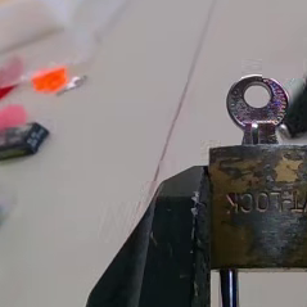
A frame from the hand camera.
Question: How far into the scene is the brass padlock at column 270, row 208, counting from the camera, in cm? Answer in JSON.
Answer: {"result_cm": 9.1}

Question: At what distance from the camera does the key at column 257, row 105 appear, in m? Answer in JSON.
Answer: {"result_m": 0.103}

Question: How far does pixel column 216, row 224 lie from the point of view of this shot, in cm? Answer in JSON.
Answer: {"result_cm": 9.3}

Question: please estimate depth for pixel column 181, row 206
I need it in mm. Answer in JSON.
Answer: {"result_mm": 76}

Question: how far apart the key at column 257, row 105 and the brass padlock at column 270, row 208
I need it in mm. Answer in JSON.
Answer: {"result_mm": 23}

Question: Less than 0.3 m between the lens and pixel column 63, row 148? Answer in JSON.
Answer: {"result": false}

